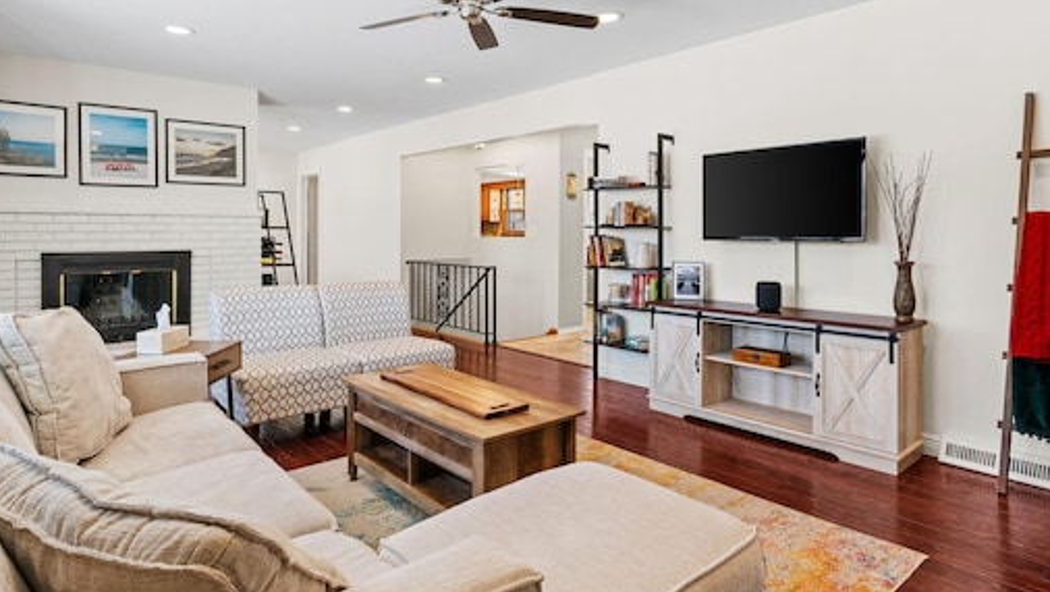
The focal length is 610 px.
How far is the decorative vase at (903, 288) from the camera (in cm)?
322.9
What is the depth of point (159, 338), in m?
2.975
